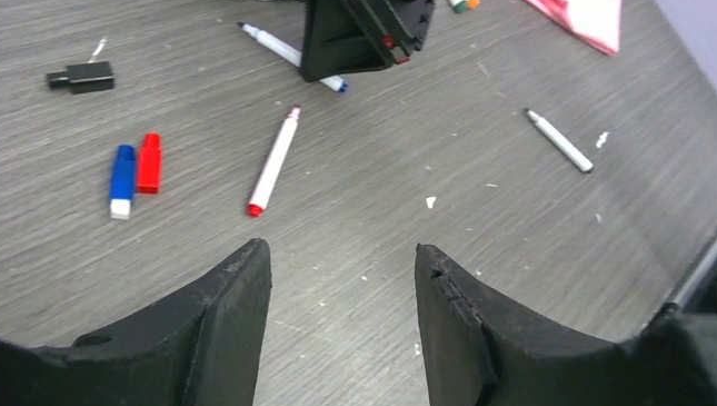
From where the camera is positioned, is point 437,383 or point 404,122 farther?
point 404,122

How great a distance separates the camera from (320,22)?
0.290 m

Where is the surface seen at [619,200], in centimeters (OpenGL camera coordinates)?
(25.0, 0.2, -46.2)

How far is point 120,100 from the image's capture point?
27.7 cm

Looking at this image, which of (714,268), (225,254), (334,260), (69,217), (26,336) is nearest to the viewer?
(26,336)

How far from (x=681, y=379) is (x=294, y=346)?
260mm

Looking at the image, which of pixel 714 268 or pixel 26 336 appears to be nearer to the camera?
pixel 26 336

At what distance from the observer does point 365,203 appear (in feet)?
1.088

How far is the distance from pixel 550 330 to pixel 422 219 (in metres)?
0.270

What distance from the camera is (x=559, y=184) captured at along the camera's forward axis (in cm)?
43.0

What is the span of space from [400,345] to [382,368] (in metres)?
0.019

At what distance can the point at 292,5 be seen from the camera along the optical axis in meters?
0.357

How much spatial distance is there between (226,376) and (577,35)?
21.17 inches

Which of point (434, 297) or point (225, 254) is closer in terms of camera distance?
point (434, 297)

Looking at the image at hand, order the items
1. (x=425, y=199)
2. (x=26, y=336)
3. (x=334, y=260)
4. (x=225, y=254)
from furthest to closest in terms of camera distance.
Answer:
1. (x=425, y=199)
2. (x=334, y=260)
3. (x=225, y=254)
4. (x=26, y=336)

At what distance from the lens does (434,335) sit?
11.5 centimetres

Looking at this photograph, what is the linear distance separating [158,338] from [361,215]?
0.255m

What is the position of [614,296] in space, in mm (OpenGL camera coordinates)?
(219, -80, -416)

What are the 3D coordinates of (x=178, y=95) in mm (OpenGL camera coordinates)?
(-112, 67, -294)

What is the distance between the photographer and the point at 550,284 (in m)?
0.387

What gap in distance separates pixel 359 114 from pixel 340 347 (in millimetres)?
165

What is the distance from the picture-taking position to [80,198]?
0.252 metres

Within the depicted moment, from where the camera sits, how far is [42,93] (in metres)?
0.259
